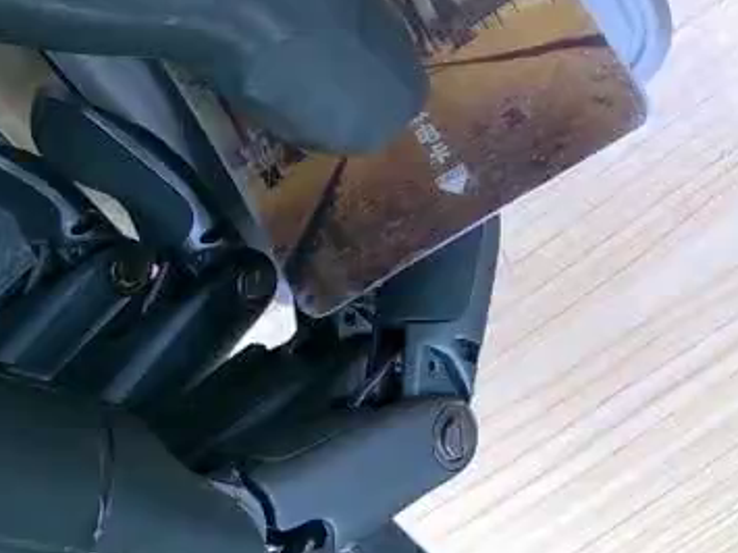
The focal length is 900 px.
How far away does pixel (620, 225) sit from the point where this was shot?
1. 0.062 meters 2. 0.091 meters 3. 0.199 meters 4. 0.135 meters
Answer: 3. 0.199 meters
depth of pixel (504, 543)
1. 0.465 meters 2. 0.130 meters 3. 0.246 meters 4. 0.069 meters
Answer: 3. 0.246 meters
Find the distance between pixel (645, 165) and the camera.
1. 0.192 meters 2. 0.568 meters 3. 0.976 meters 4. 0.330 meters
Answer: 1. 0.192 meters
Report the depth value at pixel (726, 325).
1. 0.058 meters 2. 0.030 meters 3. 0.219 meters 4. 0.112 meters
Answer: 3. 0.219 meters
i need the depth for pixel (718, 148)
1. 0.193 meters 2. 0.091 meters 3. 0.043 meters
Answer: 1. 0.193 meters
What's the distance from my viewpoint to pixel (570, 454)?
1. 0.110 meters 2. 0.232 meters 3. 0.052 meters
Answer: 2. 0.232 meters
